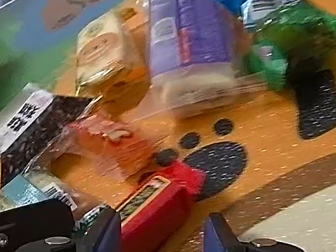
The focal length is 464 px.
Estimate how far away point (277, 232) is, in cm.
16.4
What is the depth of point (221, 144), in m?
0.21
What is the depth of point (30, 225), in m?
0.16
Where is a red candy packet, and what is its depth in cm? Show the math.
Location: (151, 220)
Edges: (132, 195), (171, 234)
Apparent span = √((171 − 132)² + (234 − 195)²) = 55 px
True span ≈ 2.3 cm
Depth = focal length × true span / apparent span = 464 × 2.3 / 55 = 19.4 cm
